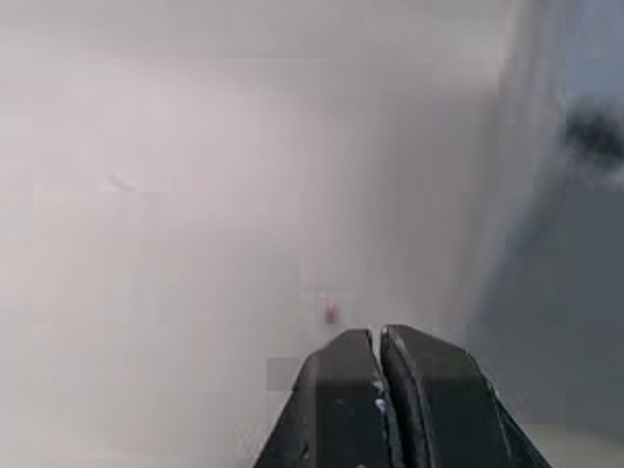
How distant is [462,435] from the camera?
6.7 centimetres

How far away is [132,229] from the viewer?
15.5 centimetres

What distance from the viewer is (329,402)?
7.2cm

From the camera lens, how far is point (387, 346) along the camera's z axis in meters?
0.08

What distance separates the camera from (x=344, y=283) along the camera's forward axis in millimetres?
145

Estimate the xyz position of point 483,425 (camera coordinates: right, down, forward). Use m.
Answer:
(0.015, 0.016, 0.068)

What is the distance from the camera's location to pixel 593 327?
0.10 meters

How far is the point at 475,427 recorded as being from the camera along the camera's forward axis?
6.8 cm

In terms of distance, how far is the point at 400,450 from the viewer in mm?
68

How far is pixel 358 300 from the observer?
0.472 feet
